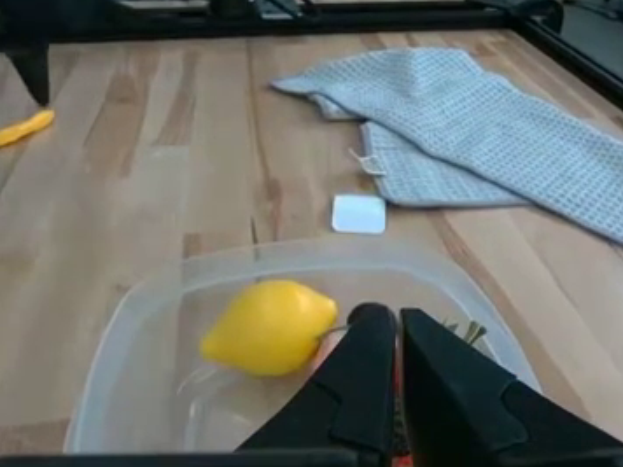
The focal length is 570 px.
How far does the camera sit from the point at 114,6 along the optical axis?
0.722 meters

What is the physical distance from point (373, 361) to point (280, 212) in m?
0.321

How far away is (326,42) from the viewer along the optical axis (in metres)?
0.697

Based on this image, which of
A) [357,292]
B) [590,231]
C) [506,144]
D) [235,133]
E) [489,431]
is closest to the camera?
[489,431]

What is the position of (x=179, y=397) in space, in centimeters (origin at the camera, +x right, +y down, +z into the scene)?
(-6.2, 7.8, 27.3)

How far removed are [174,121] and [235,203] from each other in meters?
0.153

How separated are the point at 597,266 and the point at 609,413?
0.371 ft

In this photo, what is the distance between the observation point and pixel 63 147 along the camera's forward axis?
0.480 meters

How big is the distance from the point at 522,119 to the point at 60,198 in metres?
0.389

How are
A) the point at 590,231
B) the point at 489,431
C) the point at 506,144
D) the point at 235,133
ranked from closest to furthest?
the point at 489,431
the point at 590,231
the point at 506,144
the point at 235,133

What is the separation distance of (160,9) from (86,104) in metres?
0.261

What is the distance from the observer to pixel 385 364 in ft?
0.262

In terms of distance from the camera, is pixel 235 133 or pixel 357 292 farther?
pixel 235 133

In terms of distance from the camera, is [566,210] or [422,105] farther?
[422,105]

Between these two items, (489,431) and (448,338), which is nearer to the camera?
(489,431)

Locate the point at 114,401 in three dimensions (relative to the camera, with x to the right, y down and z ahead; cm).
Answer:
(-9.1, 7.9, 27.3)

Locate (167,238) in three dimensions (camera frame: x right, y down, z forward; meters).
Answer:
(-0.092, 0.003, 0.376)

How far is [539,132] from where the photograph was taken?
0.485m

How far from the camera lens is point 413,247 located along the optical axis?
1.193 feet

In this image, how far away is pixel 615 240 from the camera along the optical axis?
0.363 metres

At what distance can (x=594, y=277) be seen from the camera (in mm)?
336

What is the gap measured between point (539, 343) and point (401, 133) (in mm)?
233

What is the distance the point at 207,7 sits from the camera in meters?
0.743
